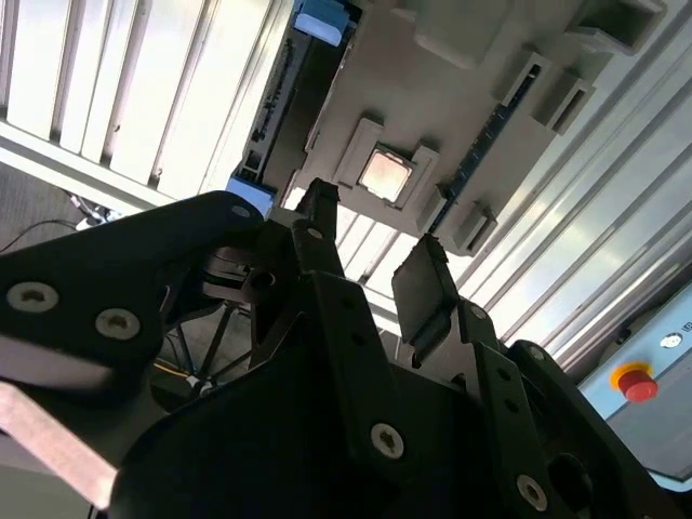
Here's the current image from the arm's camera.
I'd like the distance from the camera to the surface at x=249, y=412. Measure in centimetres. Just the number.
6.6
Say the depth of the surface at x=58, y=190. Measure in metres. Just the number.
1.285
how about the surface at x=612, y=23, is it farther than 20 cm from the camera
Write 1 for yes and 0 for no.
1
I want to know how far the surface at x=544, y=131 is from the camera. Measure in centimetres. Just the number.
31.6
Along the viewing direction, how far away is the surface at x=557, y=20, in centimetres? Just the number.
27.6
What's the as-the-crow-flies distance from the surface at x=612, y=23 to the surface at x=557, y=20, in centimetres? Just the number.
3.4
